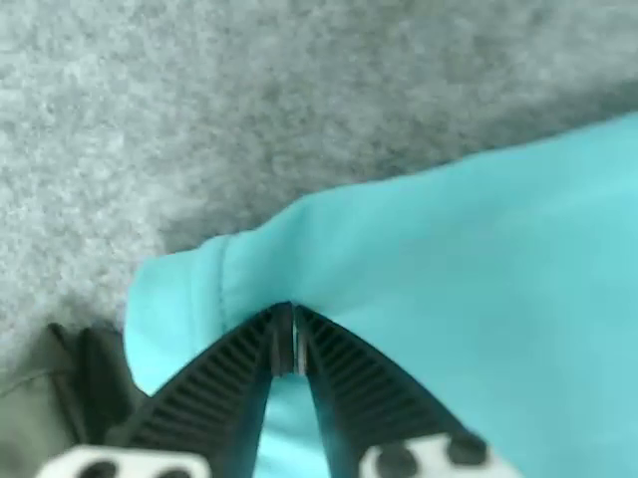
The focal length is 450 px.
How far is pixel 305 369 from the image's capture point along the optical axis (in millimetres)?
119

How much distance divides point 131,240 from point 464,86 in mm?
106

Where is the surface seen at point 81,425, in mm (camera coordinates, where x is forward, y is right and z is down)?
(124, -65, 51)

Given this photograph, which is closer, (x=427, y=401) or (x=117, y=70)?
(x=427, y=401)

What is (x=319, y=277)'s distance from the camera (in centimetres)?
13.1

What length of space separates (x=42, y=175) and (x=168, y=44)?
0.177 ft

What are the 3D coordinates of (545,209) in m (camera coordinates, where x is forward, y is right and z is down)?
(0.123, 0.062, -0.008)

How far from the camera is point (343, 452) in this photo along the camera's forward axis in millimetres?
82

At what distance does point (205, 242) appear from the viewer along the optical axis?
0.134 m

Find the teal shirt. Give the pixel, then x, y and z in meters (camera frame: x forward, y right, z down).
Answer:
[449, 270], at (0.129, 0.038, 0.009)

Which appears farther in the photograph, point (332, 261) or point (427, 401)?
point (332, 261)

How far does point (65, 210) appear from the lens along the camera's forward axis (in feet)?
0.442

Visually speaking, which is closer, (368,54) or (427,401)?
(427,401)

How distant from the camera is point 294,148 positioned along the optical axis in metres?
0.128

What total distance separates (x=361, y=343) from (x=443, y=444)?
3.8 centimetres

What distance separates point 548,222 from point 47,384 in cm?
14.5

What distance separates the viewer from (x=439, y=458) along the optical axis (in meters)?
0.073

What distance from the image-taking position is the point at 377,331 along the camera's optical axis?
0.438 feet
